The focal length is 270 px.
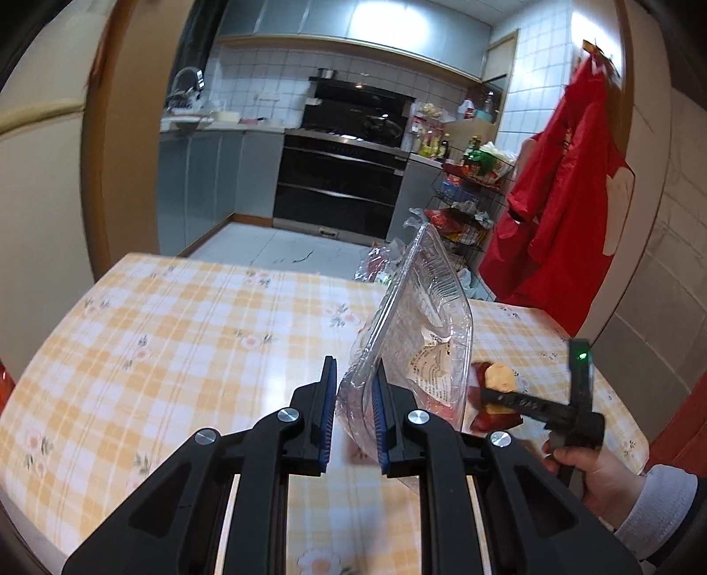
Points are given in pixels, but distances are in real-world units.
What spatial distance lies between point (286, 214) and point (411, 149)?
113.0 cm

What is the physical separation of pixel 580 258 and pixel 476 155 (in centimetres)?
88.3

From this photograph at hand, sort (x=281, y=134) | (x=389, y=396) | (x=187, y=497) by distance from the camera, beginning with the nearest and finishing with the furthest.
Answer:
(x=187, y=497) → (x=389, y=396) → (x=281, y=134)

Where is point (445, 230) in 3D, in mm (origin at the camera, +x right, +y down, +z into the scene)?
(530, -358, 1454)

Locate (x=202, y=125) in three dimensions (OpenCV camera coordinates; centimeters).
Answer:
(-75.3, -84.7, 102.7)

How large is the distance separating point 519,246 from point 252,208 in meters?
1.85

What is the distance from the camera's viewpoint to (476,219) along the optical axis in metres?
1.32

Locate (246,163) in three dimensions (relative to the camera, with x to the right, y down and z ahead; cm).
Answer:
(-78.1, -96.5, 174.3)

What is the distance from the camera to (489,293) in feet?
4.12

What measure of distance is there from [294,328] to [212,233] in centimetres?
157.5

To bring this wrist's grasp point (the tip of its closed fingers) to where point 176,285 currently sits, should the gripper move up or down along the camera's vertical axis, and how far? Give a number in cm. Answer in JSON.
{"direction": "up", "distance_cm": 5.0}

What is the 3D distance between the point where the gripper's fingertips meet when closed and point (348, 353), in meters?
0.27

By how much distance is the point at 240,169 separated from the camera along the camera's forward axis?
5.787ft

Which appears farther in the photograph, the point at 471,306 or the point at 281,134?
the point at 281,134

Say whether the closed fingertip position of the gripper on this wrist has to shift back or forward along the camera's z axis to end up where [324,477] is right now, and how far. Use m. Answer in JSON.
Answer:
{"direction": "forward", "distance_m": 0.101}

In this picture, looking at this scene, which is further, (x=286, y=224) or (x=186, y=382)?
(x=286, y=224)

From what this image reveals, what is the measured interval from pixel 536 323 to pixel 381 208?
1.55m

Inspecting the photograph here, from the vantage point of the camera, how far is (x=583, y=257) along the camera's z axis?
56.1 centimetres

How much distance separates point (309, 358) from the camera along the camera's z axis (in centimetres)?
37.3

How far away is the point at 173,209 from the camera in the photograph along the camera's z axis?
108.3cm

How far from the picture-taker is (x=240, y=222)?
1.98 m

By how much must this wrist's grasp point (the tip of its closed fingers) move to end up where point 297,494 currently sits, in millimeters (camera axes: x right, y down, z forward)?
(-52, 160, 77)

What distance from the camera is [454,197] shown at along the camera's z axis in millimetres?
1340

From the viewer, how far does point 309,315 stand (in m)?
0.46

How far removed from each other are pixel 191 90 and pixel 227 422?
2.35 meters

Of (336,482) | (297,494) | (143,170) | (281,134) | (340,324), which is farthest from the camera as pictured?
(281,134)
